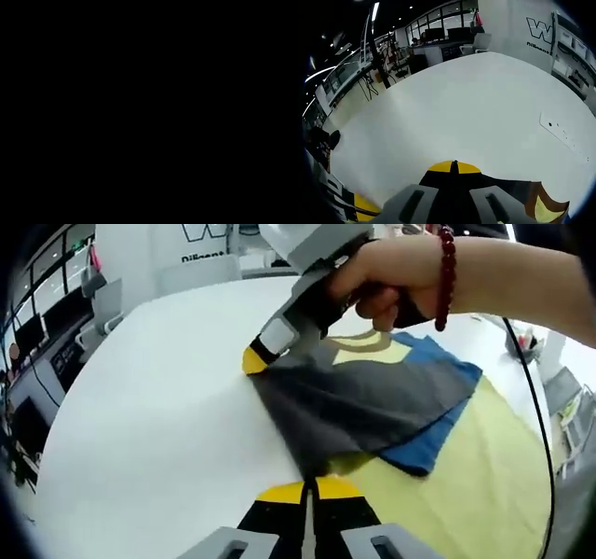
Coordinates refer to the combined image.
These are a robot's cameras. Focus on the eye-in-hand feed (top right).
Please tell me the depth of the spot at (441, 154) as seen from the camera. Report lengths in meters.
0.134 m
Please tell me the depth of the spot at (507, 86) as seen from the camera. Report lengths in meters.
0.246 m
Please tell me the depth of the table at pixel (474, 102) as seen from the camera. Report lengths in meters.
0.204 m
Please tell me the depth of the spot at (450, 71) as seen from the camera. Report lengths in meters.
0.339 m
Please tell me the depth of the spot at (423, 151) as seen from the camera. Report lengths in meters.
0.139 m
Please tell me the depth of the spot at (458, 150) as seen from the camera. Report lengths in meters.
0.137 m
